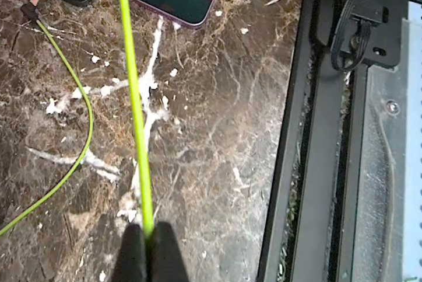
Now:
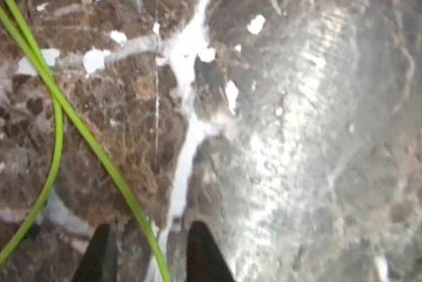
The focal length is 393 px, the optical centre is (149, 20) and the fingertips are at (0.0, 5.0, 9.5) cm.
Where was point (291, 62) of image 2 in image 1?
[190, 87]
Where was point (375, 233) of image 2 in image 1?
[231, 157]
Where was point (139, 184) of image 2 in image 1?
[127, 142]
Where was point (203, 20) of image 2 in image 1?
[151, 72]
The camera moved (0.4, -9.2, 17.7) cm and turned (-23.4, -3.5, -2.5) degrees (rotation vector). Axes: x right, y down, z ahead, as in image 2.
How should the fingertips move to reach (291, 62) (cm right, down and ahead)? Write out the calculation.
Same point in image 1: (190, 87)
Lens distortion: small
With the camera's turn undone = (190, 87) rotated by (23.4, 3.5, 2.5) degrees = (216, -74)
Shift in y = -74 - 62 = -136 px
Pixels from centre = -74 - 20 = -94 px
Depth = (focal length · move down - pixels from centre · move ahead) / shift = (393 · (-9.2) - (-94) · 17.7) / (-136) = (-3615.6 - (-1663.8)) / (-136) = -1951.8 / (-136) = 14.4 cm
Right of the camera = (x - centre x) · depth / focal length = (291 - 149) · 14.4 / 393 = 5.2 cm
Down from the camera = (y - centre y) · depth / focal length = (62 - 20) · 14.4 / 393 = 1.5 cm
Offset = (right, down, depth) - fingertips = (5.2, 1.5, 14.4) - (0.0, 5.0, 9.5) = (5.2, -3.5, 4.9) cm
Between the fingers? no
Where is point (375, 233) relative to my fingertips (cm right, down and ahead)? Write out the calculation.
Same point in image 1: (231, 157)
Lens distortion: small
With the camera's turn undone = (231, 157) rotated by (23.4, 3.5, 2.5) degrees = (249, -4)
Shift in y = -4 - 233 = -237 px
Pixels from centre = -4 - 20 = -24 px
Depth = (focal length · move down - pixels from centre · move ahead) / shift = (393 · (-9.2) - (-24) · 17.7) / (-237) = (-3615.6 - (-424.8)) / (-237) = -3190.8 / (-237) = 13.5 cm
Right of the camera ≈ 7.8 cm
Down from the camera ≈ 6.9 cm
Offset = (right, down, depth) - fingertips = (7.8, 6.9, 13.5) - (0.0, 5.0, 9.5) = (7.8, 1.9, 4.0) cm
Between the fingers? no
